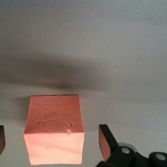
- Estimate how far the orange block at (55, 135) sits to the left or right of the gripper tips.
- 0.4 cm right
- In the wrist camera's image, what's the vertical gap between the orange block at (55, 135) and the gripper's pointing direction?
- 0.8 cm down
